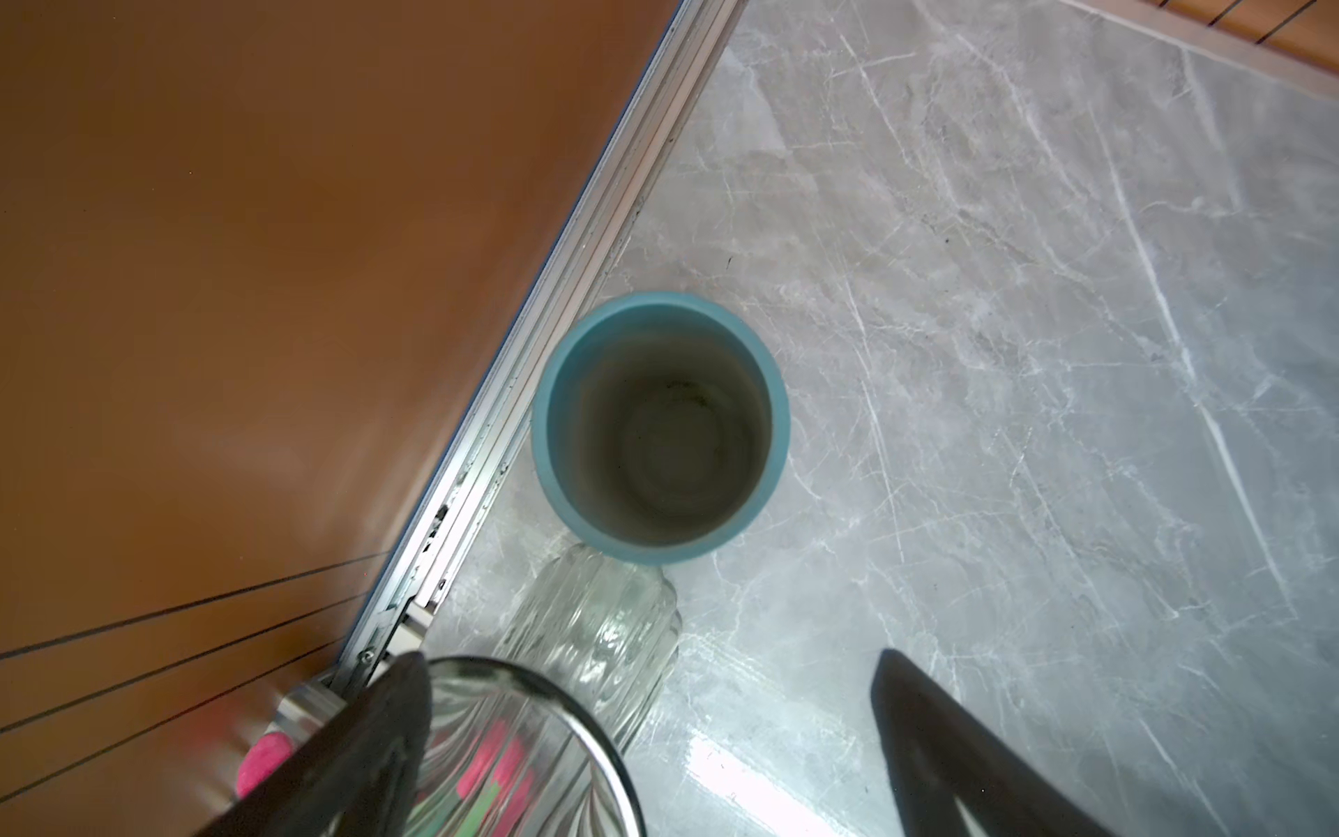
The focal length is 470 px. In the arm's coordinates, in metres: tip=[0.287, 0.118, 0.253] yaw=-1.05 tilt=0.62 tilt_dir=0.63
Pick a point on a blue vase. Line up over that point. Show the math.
Blue vase: pixel (778, 434)
Where the gripper would land: (674, 542)
Offset right in the picture ~ 0.034 m
Offset up in the picture ~ 0.049 m
Picture right, in the arm's axes = (cos(yaw), sin(yaw)) = (cos(-1.05), sin(-1.05)) = (0.498, -0.867)
Picture up, in the arm's axes = (-sin(yaw), cos(yaw)) = (0.867, 0.498)
Move = offset right * picture right + offset up * picture up = 0.034 * (0.498, -0.867) + 0.049 * (0.867, 0.498) = (0.059, -0.005) m
New position = tip + move = (0.287, 0.118) + (0.059, -0.005) = (0.346, 0.113) m
Length of the move = sqrt(0.059**2 + (-0.005)**2) = 0.059 m
Lined up already (within 0.02 m)? 0.059 >= 0.02, so no
